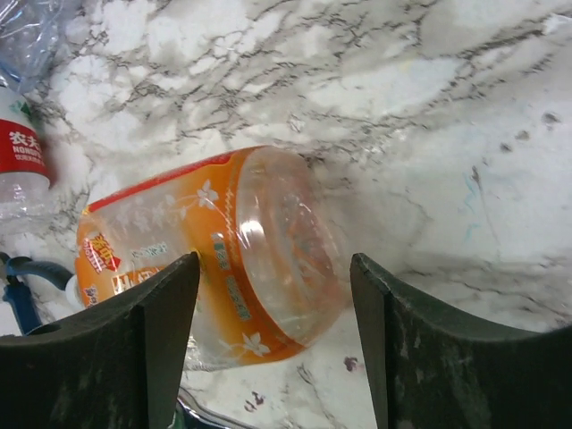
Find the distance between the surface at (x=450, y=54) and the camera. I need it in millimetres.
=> Roughly 159 millimetres.
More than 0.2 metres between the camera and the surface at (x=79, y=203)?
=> Yes
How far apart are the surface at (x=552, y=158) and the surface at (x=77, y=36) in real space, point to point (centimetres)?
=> Straight line: 36.4 centimetres.
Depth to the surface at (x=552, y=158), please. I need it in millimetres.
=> Depth: 144 millimetres.
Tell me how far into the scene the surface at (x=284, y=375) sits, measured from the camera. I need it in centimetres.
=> Close to 22.4 centimetres.
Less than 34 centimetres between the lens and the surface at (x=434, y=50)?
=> Yes
